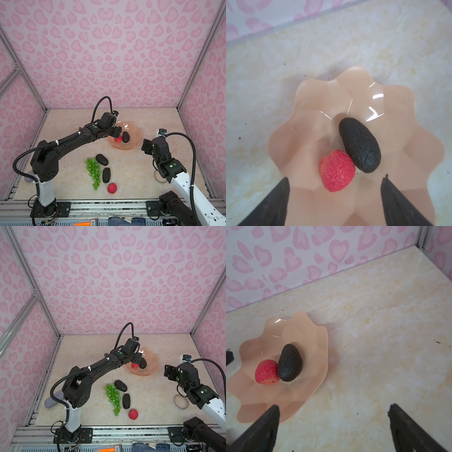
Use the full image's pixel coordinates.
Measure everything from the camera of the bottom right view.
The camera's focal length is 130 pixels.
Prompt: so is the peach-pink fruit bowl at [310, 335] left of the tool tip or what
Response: Yep

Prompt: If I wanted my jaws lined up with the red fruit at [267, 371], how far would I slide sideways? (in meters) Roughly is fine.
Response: 0.15 m left.

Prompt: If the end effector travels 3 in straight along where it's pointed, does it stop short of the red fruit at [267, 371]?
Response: Yep

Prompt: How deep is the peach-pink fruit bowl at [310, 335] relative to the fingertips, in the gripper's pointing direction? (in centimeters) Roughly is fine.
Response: Roughly 24 cm ahead of the tips.

